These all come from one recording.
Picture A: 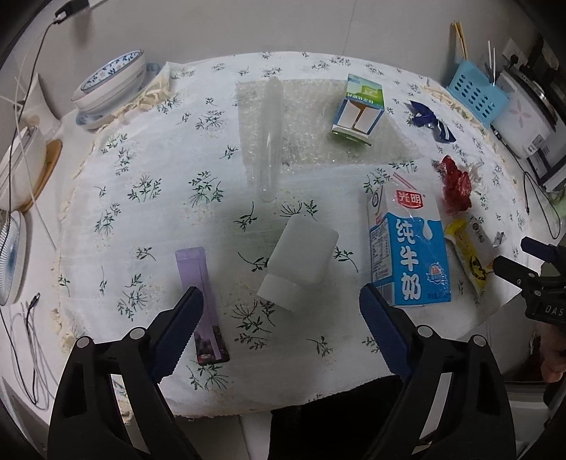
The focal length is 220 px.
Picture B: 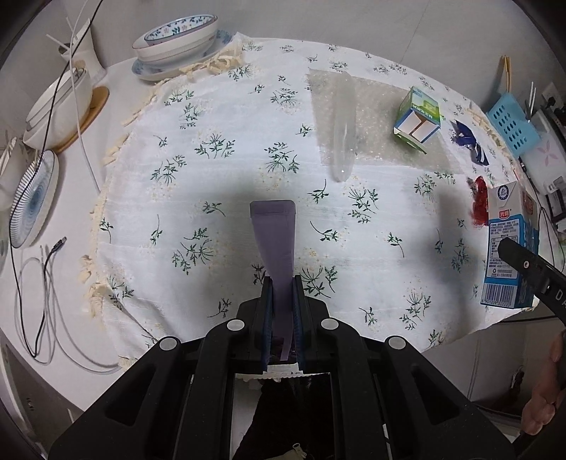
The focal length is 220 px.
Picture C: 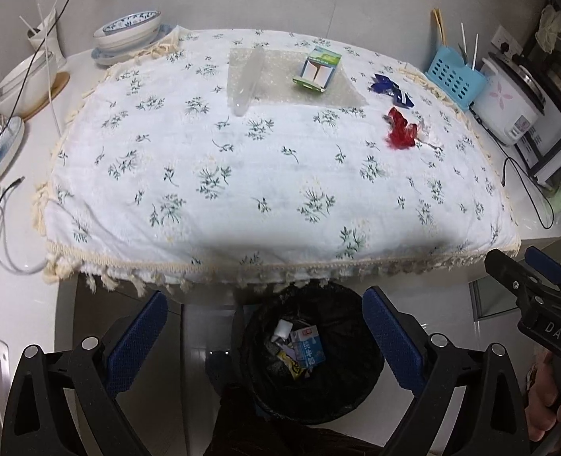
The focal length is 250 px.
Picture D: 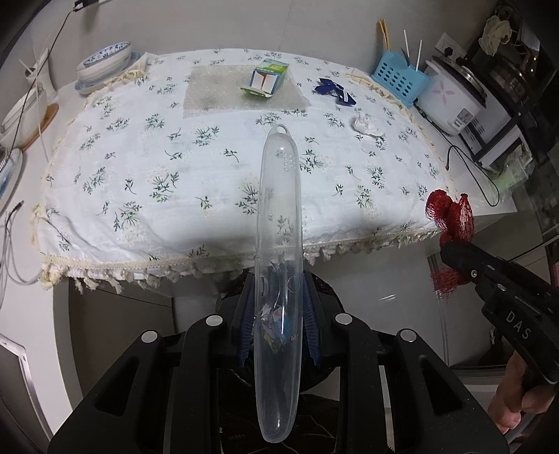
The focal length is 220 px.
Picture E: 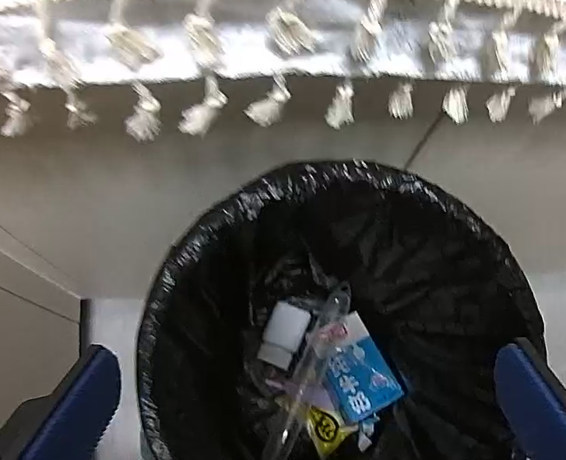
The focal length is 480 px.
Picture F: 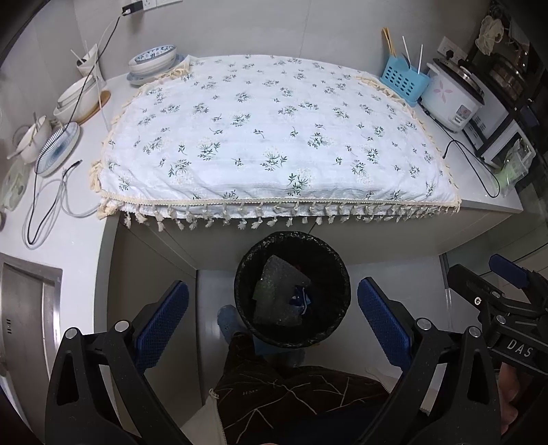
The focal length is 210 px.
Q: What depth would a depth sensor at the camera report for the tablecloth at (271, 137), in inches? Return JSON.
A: {"answer_in": 14}
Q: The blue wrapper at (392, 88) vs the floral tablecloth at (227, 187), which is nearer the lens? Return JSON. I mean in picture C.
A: {"answer": "floral tablecloth"}
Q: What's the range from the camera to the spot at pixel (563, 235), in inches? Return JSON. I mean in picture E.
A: {"answer_in": 25}
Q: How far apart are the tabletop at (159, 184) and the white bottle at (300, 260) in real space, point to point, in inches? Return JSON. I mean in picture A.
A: {"answer_in": 7}
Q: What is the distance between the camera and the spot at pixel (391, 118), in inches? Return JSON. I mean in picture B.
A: {"answer_in": 11}
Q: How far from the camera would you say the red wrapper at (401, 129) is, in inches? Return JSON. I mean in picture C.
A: {"answer_in": 13}
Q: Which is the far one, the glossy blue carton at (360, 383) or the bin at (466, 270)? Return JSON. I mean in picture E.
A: {"answer": "glossy blue carton"}
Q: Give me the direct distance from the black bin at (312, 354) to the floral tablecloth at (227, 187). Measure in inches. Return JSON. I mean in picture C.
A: {"answer_in": 21}
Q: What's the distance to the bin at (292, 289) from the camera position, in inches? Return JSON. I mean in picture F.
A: {"answer_in": 24}
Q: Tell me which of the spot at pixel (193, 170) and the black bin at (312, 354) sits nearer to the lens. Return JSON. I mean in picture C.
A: {"answer": "spot at pixel (193, 170)"}
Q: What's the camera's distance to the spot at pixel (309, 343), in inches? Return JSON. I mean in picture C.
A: {"answer_in": 24}
